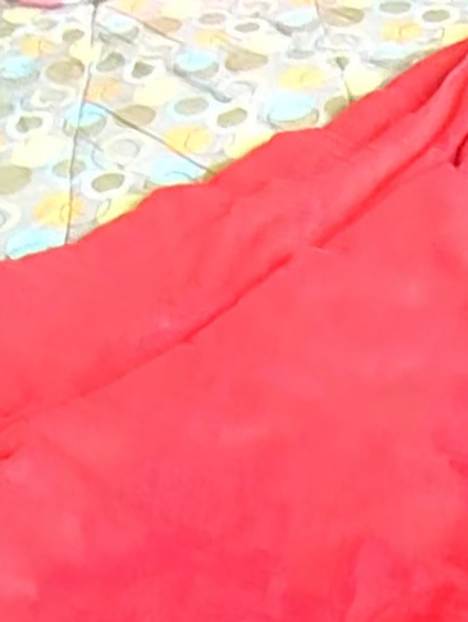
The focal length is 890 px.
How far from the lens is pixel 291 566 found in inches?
25.23

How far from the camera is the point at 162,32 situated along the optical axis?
4.332 ft

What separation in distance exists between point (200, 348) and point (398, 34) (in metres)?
0.687

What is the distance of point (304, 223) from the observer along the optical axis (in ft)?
3.000

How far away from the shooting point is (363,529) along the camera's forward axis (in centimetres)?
65.9

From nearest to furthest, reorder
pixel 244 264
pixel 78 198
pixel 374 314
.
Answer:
pixel 374 314 < pixel 244 264 < pixel 78 198

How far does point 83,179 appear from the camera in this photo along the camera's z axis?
1061 mm

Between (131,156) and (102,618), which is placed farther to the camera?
(131,156)

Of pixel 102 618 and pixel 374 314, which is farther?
pixel 374 314

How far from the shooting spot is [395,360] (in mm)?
759

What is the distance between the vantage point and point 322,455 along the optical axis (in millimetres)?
705

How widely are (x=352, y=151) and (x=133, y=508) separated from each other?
509mm

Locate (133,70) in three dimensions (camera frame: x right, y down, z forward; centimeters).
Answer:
(-14.2, -33.9, 124.2)

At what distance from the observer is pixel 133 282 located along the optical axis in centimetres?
88.2

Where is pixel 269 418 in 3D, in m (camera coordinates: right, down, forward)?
(0.028, 0.086, 0.727)

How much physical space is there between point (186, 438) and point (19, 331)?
210 millimetres

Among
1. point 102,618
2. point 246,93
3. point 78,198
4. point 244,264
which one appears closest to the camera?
point 102,618

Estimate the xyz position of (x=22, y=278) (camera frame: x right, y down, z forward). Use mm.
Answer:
(-209, -33, 887)

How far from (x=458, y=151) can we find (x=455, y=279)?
20.4 centimetres

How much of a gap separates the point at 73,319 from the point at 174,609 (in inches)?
12.46

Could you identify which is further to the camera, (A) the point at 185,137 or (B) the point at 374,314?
(A) the point at 185,137

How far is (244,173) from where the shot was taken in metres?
0.994

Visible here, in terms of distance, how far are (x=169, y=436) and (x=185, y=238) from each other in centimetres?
26.9
